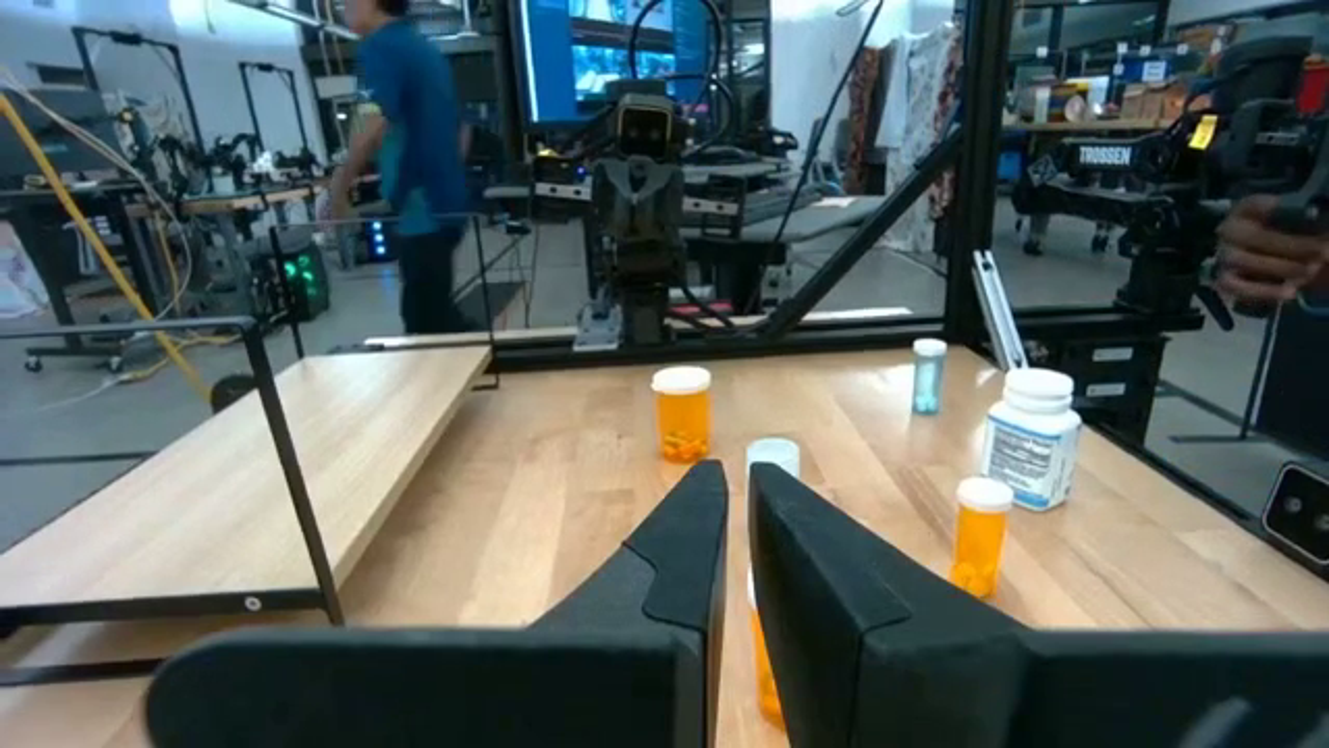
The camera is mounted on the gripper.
If this photo were mirrored left-to-right, would the orange cylindrical medicine bottle at (680, 383) then appear to the left of the cap at (985, 495)?
no

Does the cap at (985, 495) fall short of being as far from the camera as the orange cylindrical medicine bottle at (680, 383)?
yes

Measured horizontally, which is nearer the left border of the photo: the cap at (985, 495) or the orange cylindrical medicine bottle at (680, 383)?
the orange cylindrical medicine bottle

A gripper starting at the camera moves straight at a fixed speed. Which of the cap at (985, 495) or the orange cylindrical medicine bottle at (680, 383) takes more time to reach?
the orange cylindrical medicine bottle

